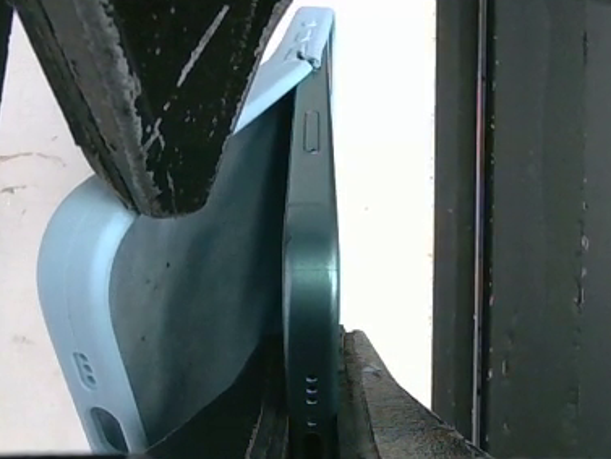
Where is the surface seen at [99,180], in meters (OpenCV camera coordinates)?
(-0.033, -0.008, 0.103)

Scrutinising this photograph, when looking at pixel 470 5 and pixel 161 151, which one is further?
pixel 470 5

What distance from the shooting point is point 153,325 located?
11.2 cm

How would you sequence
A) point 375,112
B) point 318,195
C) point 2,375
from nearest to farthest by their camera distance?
point 318,195
point 2,375
point 375,112

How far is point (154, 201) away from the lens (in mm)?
95

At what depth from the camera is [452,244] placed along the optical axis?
0.386 meters

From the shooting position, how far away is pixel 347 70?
373 millimetres

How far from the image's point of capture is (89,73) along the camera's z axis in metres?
0.078

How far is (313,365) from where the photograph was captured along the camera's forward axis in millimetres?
98

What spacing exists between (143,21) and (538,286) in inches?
14.12

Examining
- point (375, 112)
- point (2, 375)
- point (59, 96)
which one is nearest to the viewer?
point (59, 96)

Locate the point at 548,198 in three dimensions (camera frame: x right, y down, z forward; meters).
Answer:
(0.152, -0.019, 0.395)

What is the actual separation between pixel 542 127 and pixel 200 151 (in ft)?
1.122

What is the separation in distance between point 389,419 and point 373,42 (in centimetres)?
31.8

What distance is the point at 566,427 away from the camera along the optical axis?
1.279ft

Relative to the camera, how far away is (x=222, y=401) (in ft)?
0.319

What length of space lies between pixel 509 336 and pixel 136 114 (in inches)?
13.68

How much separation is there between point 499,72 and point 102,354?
0.349m

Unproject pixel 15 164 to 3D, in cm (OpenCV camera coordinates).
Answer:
(-15.3, -3.4, 34.1)

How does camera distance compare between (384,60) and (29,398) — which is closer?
(29,398)

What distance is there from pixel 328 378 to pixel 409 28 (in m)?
0.320

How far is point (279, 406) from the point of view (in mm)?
98

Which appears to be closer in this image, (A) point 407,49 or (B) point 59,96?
(B) point 59,96
